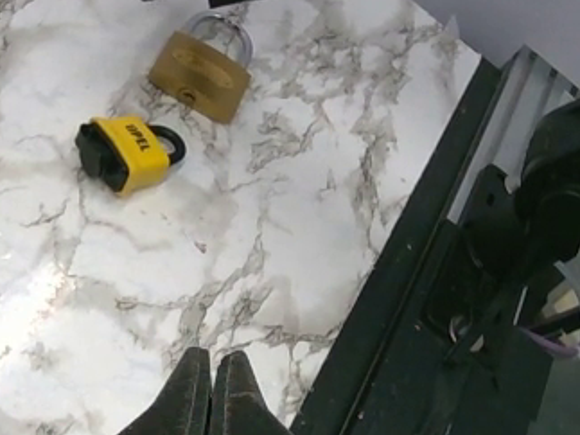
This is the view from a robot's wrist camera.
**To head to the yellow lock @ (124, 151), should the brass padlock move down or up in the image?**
Down

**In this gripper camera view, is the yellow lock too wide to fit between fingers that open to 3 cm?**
Yes

